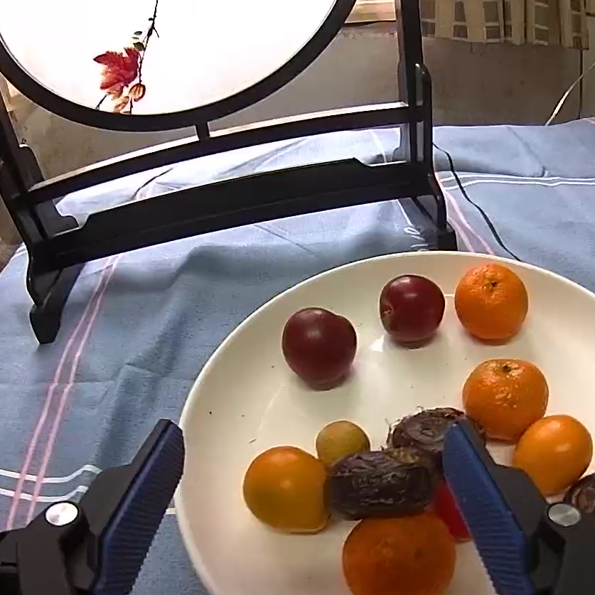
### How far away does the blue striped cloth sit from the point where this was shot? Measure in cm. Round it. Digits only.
24

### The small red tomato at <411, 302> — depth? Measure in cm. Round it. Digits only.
24

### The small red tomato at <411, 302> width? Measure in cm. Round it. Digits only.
4

